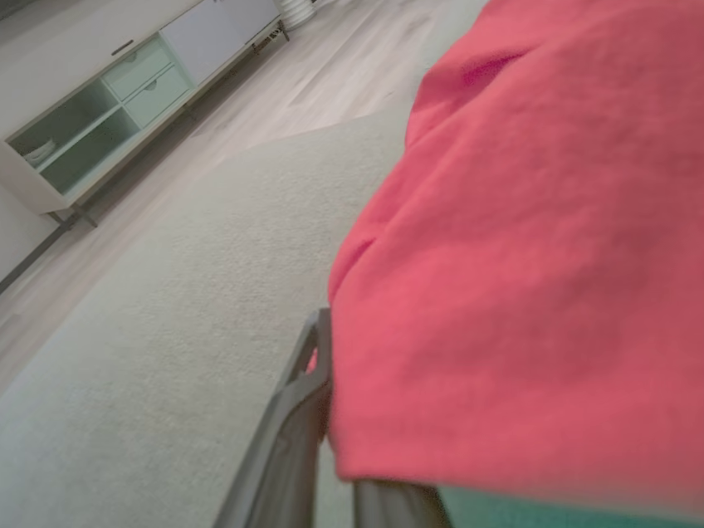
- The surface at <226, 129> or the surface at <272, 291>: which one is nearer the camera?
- The surface at <272, 291>
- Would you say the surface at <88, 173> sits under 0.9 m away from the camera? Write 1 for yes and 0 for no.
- 0
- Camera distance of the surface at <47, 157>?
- ~1.78 m
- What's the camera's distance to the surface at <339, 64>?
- ~1.98 m
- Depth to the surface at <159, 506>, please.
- ~0.18 m
